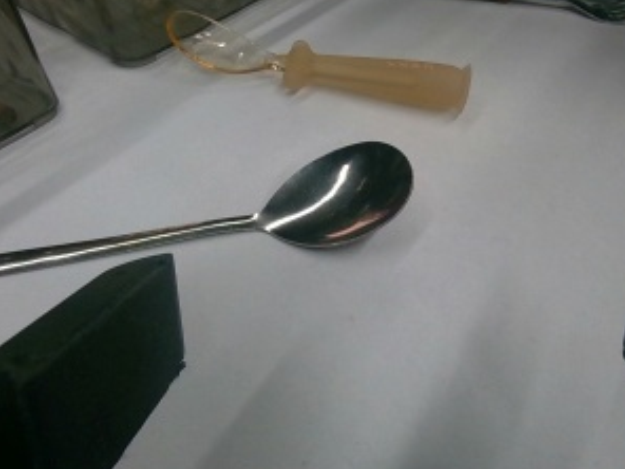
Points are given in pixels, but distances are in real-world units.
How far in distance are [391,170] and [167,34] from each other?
12.3 centimetres

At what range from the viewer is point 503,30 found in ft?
0.820

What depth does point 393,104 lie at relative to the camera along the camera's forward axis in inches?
7.95

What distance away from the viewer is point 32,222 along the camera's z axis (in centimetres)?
15.5

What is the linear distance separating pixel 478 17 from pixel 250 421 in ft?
0.813

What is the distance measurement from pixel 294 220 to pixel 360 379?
56 mm

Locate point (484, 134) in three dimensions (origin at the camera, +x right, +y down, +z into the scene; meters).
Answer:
(0.075, -0.044, 0.194)

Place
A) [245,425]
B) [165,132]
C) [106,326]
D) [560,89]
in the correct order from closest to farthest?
1. [106,326]
2. [245,425]
3. [165,132]
4. [560,89]

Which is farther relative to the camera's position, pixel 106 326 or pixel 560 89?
pixel 560 89

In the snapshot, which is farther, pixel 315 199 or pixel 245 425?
pixel 315 199

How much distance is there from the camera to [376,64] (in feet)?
0.636

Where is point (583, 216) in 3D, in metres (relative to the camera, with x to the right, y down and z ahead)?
(0.106, -0.007, 0.168)

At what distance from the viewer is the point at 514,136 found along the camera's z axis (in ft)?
0.639

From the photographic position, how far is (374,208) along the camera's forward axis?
0.488 feet

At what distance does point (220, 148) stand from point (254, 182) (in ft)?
0.072

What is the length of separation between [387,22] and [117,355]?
0.231 m

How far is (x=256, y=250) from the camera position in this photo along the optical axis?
0.498 ft

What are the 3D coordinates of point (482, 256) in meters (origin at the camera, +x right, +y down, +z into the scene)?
(0.059, 0.008, 0.154)

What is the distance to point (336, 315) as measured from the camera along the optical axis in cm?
13.9

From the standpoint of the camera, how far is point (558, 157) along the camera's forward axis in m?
0.188

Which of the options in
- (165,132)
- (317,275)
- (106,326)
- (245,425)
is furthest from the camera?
(165,132)

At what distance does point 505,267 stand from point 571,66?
148 millimetres

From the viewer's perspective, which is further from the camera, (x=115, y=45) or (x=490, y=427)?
(x=115, y=45)
